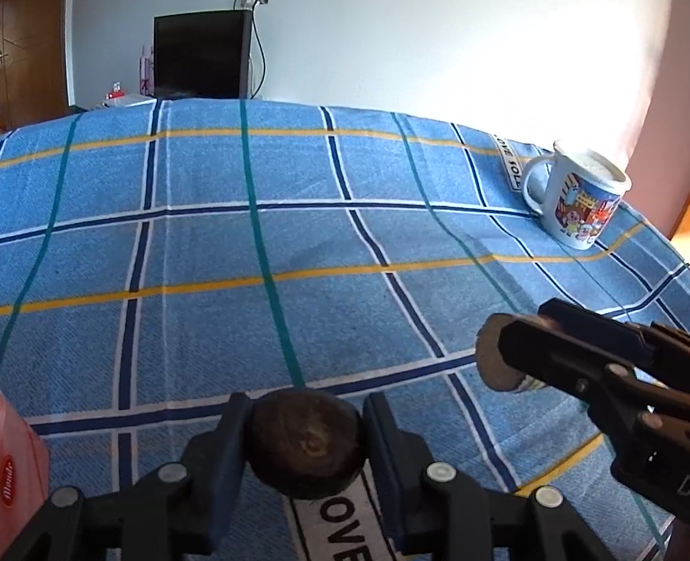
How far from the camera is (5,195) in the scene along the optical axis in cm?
19.5

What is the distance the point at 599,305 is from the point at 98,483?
0.366 meters

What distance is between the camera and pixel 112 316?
0.533 feet

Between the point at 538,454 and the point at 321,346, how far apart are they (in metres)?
0.124

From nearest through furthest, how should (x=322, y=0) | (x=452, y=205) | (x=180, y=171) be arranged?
(x=180, y=171), (x=452, y=205), (x=322, y=0)

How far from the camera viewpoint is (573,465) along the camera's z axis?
14.3 cm

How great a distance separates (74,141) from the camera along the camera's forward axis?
0.756 ft

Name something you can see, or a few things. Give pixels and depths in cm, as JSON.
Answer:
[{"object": "blue checked tablecloth", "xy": [210, 254], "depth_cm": 21.7}, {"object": "dark brown round fruit", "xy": [309, 444], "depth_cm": 9.5}]

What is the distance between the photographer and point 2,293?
0.504 feet

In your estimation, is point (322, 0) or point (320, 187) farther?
point (322, 0)

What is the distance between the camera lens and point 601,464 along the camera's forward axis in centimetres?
14.5

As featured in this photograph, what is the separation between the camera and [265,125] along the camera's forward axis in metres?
0.297

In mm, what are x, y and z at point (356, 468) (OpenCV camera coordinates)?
(4, 55, 98)

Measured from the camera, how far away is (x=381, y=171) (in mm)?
323

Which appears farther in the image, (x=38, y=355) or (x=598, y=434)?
(x=598, y=434)

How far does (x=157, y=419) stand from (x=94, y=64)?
146.21 inches

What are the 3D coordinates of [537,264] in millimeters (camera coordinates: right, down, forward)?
(171, -17, 295)

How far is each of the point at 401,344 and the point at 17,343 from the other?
20.8cm
